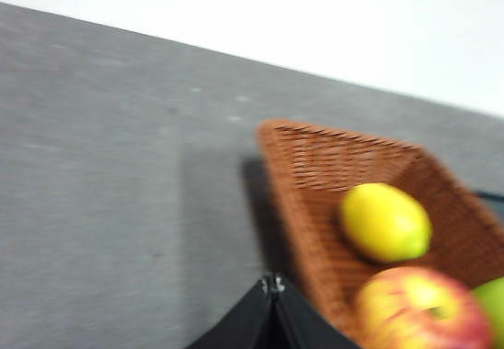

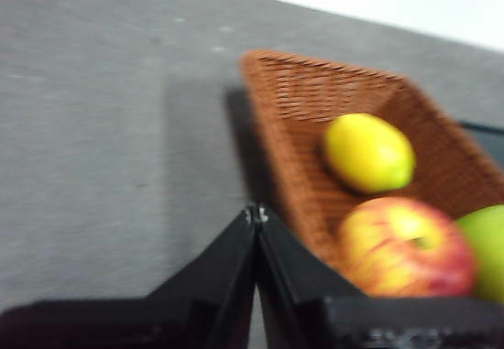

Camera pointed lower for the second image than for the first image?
Yes

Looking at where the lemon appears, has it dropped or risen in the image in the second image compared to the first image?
Risen

